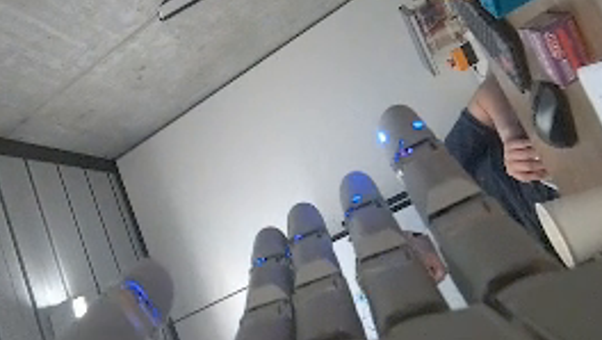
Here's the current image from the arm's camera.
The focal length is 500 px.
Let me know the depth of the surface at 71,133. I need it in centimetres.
It's about 214.8 cm away.
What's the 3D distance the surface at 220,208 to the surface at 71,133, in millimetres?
Just about 771 mm.
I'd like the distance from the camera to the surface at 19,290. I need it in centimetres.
Maybe 163.3 cm.
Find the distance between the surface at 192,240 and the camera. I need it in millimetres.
It's about 2451 mm away.
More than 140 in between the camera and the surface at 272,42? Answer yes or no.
No.
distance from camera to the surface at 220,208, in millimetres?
2430 mm, roughly.
